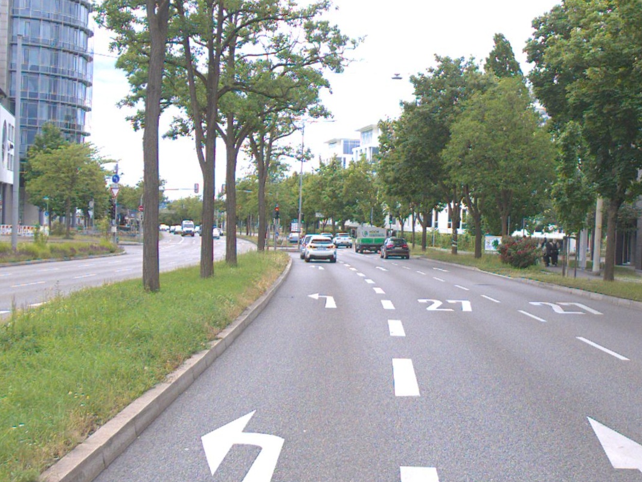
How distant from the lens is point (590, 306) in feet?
76.3

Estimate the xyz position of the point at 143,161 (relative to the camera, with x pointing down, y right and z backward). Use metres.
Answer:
(-1.45, -3.39, -18.84)

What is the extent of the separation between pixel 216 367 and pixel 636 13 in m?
16.6

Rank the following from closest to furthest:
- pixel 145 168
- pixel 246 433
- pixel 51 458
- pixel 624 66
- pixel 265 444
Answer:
pixel 51 458 → pixel 265 444 → pixel 246 433 → pixel 145 168 → pixel 624 66

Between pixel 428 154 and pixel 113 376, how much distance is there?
161 ft

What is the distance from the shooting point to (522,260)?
154 feet

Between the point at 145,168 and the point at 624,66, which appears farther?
the point at 624,66

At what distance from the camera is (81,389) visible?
288 inches

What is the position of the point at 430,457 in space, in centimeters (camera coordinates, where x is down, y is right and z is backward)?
(144, 77, -681)

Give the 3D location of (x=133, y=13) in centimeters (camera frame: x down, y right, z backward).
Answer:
(-592, -513, -2690)

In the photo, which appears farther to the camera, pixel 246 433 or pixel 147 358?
pixel 147 358

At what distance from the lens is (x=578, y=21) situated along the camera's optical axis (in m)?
27.2

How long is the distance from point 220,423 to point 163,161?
1209 cm

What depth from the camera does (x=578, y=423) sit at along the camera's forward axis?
26.3 feet

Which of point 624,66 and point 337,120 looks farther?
point 337,120

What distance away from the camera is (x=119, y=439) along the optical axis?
684cm

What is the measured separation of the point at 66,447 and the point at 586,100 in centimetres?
2729

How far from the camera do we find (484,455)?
6.79m

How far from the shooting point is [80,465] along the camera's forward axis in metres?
5.73

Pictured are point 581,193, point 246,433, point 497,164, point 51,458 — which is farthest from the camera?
point 497,164

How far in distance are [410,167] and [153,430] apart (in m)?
50.8

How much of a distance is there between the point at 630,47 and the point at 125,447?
79.2 ft

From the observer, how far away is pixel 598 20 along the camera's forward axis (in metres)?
26.7
